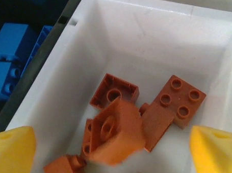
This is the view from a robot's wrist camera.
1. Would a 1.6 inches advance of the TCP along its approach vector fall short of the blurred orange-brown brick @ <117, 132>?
No
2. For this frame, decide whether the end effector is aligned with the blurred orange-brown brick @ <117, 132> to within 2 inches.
Yes
